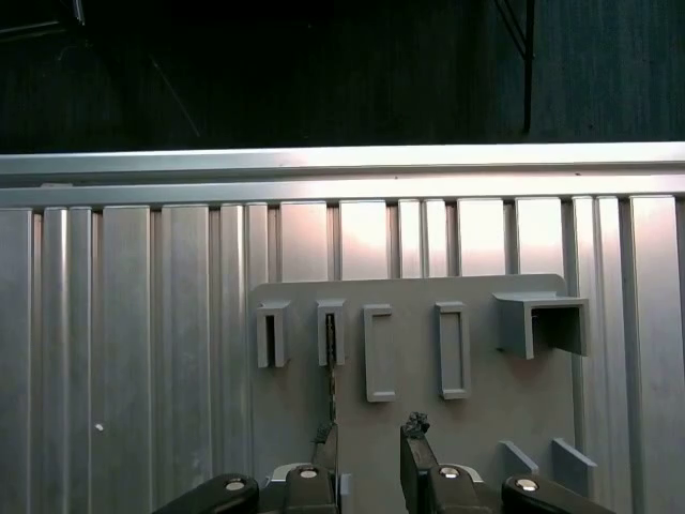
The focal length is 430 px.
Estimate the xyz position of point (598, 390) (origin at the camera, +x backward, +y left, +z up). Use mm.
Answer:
(-280, -172, -85)

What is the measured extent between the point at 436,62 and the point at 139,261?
3.576 ft

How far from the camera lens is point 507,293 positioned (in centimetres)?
27.7

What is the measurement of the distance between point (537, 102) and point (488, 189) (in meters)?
1.039

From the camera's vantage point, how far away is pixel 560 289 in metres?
0.280

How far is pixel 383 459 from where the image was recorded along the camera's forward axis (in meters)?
0.272

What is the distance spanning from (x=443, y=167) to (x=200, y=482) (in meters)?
0.264

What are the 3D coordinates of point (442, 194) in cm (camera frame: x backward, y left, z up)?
(-28.7, -6.9, 4.6)

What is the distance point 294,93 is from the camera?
1.126 metres

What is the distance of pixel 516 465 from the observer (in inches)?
10.01

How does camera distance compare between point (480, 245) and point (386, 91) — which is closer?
point (480, 245)

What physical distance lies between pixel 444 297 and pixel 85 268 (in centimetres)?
24.0

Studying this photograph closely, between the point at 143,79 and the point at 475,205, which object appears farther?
the point at 143,79

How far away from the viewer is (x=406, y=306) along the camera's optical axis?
0.906ft

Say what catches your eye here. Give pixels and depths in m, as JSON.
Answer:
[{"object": "thin dark strip", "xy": [330, 369], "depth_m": 0.259}]

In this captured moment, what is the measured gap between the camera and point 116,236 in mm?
283

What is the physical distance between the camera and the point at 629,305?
285 millimetres
